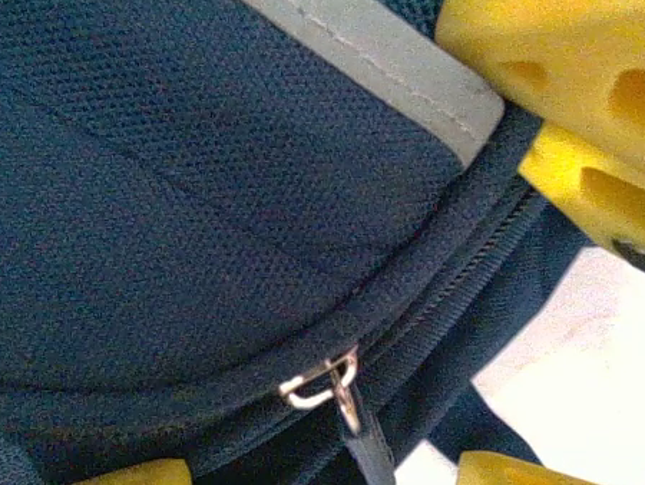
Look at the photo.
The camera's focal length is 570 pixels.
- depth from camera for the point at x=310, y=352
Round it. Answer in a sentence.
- That's 8 cm.
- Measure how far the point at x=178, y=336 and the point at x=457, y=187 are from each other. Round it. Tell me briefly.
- Looks like 4 cm.
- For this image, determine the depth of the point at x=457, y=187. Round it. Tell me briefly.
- Approximately 8 cm.
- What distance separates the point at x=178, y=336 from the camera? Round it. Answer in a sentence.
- I'd estimate 8 cm.
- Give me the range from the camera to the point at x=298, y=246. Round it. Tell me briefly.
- About 7 cm.
